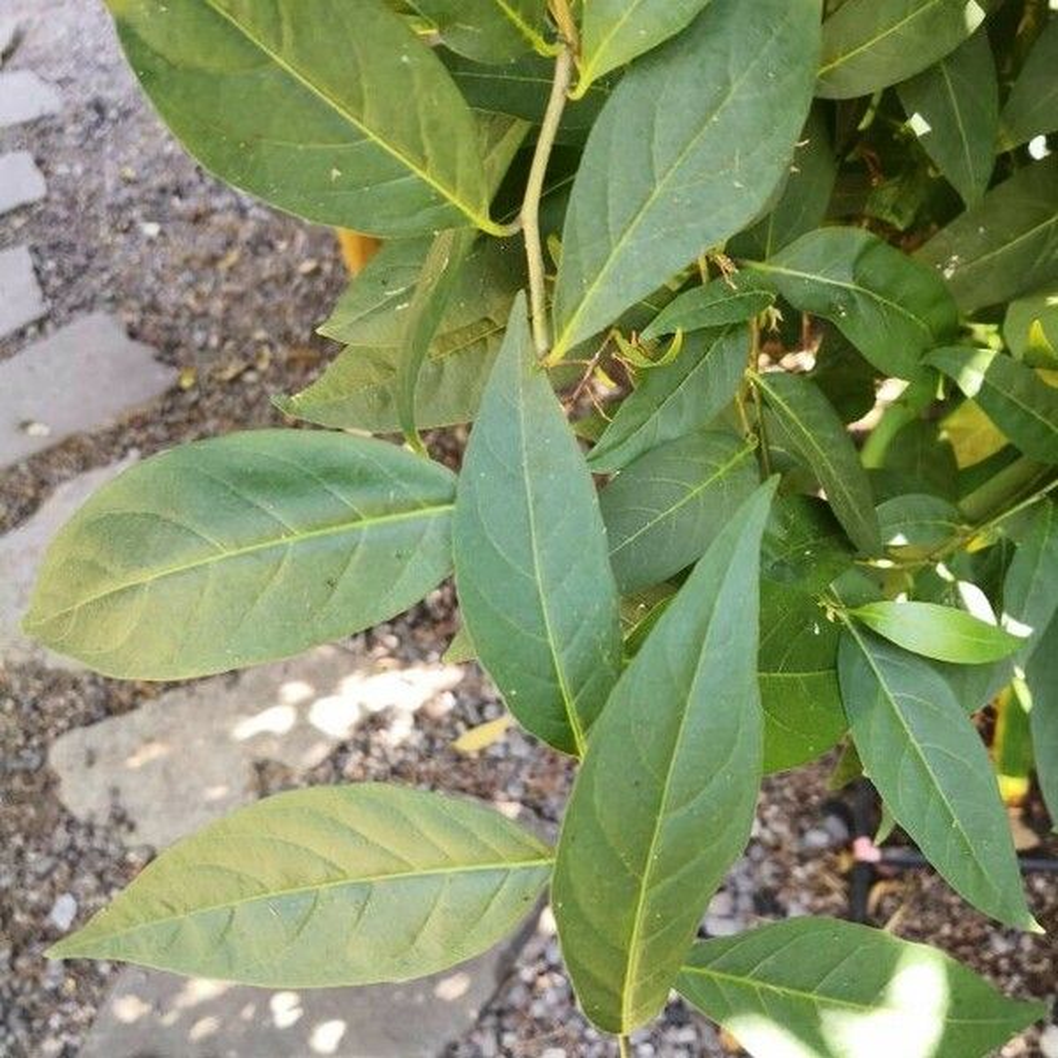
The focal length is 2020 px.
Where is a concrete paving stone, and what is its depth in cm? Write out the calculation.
Location: (231, 734)
Edge pixels: (59, 794), (457, 667)
Size in pixels = √((457 - 59)² + (794 - 667)²) = 418 px
True size ≈ 32.9 cm
Depth = focal length · true size / size in pixels = 2020 · 32.9 / 418 = 159.0 cm
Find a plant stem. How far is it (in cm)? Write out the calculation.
Location: (536, 196)
Edge pixels: (536, 351), (565, 48)
Size in pixels = √((565 - 536)² + (351 - 48)²) = 304 px
True size ≈ 8.7 cm
Depth = focal length · true size / size in pixels = 2020 · 8.7 / 304 = 57.8 cm
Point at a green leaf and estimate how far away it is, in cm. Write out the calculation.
Location: (663, 789)
Edge pixels: (600, 1027), (764, 487)
Size in pixels = √((764 - 600)² + (1027 - 487)²) = 564 px
True size ≈ 13.7 cm
Depth = focal length · true size / size in pixels = 2020 · 13.7 / 564 = 49.1 cm
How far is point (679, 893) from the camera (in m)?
0.50
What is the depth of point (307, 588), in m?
0.55
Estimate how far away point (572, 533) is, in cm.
54.4
